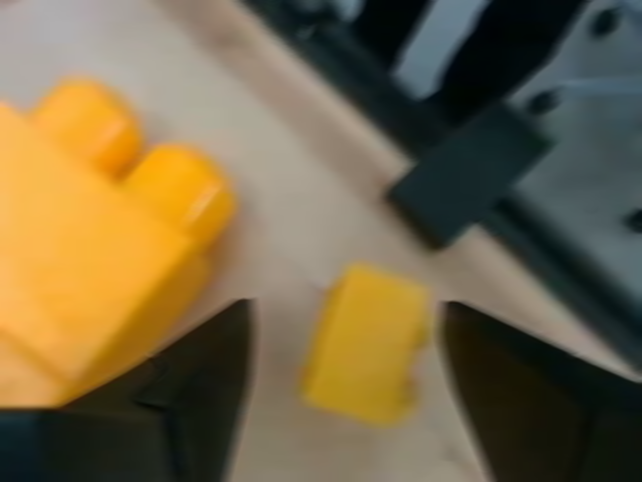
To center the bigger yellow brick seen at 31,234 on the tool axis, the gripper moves 7.4 centimeters left and 2.4 centimeters up.
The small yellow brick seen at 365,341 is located 1.8 centimeters from the end effector's fingertips.
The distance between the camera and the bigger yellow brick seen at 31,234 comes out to 9.8 centimeters.
